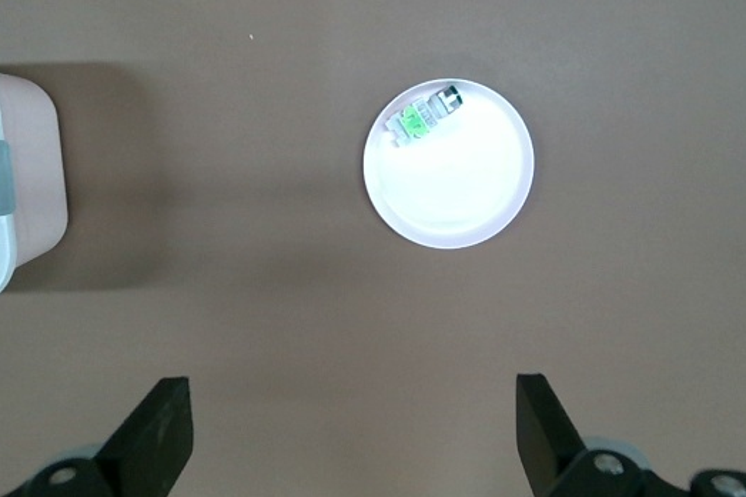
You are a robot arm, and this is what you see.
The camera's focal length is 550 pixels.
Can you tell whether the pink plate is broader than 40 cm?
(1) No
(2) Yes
1
